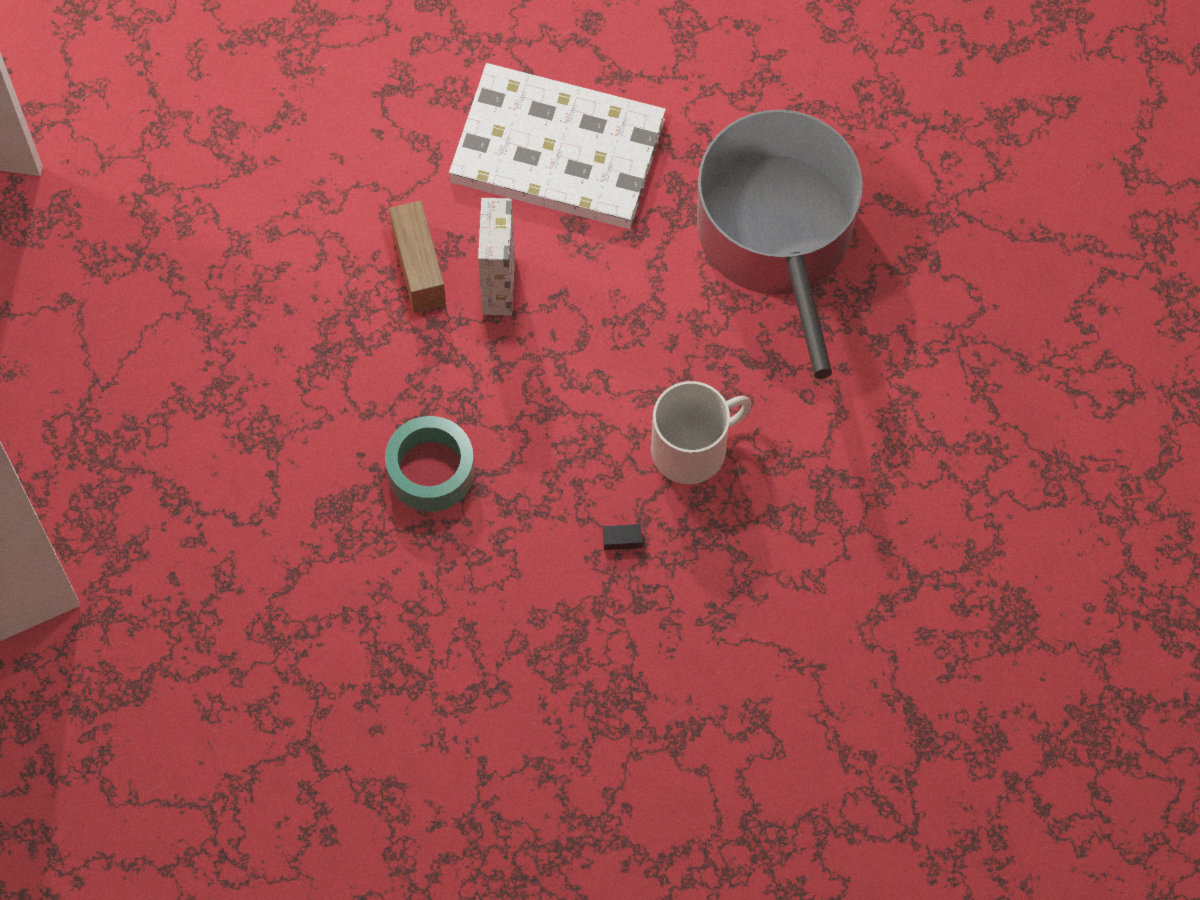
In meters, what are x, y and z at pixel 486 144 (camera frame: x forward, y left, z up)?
(3.693, 0.143, 0.384)

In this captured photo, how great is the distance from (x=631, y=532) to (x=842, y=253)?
0.45 metres

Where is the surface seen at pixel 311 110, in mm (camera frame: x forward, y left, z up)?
(3741, 367, 432)

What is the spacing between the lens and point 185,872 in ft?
11.08

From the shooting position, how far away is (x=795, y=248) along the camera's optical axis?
12.038ft

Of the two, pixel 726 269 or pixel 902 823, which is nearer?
pixel 902 823

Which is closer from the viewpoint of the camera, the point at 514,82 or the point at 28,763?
the point at 28,763

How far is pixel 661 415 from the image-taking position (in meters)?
3.54

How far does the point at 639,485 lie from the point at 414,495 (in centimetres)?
27.5

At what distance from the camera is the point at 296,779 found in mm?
3418

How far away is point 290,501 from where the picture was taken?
354.5cm

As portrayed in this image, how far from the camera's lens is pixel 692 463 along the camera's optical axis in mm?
3493

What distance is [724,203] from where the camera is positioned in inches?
145.34

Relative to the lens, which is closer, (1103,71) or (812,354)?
(812,354)

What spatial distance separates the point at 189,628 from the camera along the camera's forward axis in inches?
137.21

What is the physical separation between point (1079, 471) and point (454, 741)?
0.82 m

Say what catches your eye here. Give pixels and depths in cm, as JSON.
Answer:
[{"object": "box", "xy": [496, 256], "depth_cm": 348.8}, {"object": "block", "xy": [417, 256], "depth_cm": 359.7}]

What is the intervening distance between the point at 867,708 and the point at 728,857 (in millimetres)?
244
